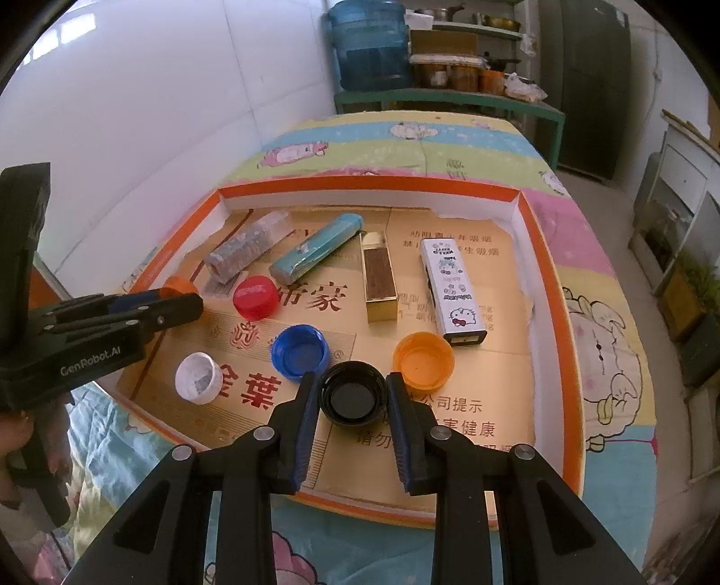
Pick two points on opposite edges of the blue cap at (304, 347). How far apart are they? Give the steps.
Actual size ≈ 3.1 cm
Edges: (283, 377), (318, 330)
Apparent size = √((318 - 283)² + (377 - 330)²) = 59 px
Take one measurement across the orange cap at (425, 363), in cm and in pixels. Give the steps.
Actual size ≈ 3.0 cm
Edges: (405, 336), (442, 386)
Apparent size = √((442 - 405)² + (386 - 336)²) = 62 px
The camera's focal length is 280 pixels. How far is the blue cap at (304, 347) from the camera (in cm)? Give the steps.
Depth = focal length × actual size / apparent size = 280 × 3.1 / 59 = 14.7 cm
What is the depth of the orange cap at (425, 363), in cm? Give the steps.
Depth = focal length × actual size / apparent size = 280 × 3.0 / 62 = 13.5 cm
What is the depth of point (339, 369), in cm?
11.9
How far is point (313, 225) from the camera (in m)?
0.232
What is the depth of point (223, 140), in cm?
36.3
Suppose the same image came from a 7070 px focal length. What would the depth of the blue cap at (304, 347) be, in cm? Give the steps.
Depth = focal length × actual size / apparent size = 7070 × 3.1 / 59 = 371.5 cm
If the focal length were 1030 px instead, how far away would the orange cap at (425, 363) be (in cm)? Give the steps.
Depth = focal length × actual size / apparent size = 1030 × 3.0 / 62 = 49.8 cm
